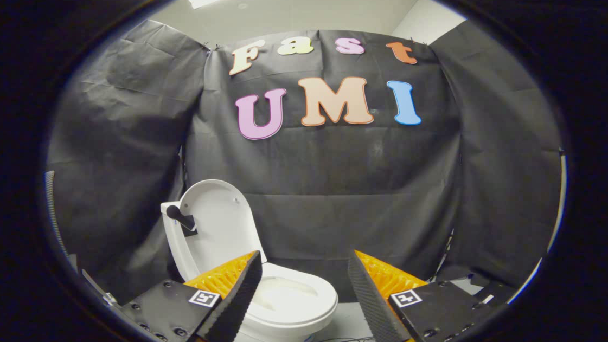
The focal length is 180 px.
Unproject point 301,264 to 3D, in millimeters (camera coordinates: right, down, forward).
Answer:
(-19, 593, 857)

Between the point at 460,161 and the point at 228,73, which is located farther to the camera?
the point at 228,73

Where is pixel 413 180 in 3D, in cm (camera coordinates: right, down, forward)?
(56.0, 4.6, 79.2)

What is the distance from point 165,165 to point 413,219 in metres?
1.372

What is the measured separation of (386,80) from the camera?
786 millimetres

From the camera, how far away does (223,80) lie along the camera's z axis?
91.8 centimetres

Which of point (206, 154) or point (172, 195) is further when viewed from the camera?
point (206, 154)

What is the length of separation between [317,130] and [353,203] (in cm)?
44.4

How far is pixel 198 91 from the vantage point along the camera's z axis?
89.6 cm

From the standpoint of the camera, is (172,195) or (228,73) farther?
(228,73)

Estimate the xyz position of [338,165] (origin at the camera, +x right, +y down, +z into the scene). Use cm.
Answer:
(16.2, -3.1, 83.7)

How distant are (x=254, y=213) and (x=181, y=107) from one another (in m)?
0.840

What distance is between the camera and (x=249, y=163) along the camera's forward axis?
918mm

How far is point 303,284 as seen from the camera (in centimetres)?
50.1

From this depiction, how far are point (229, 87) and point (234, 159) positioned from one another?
1.752 feet

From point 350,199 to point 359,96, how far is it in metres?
0.598

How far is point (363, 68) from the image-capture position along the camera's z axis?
0.798 m

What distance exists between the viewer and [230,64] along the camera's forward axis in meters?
0.920

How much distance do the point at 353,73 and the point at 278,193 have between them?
0.845 metres

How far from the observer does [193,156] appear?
0.904 metres

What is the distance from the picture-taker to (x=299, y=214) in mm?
873
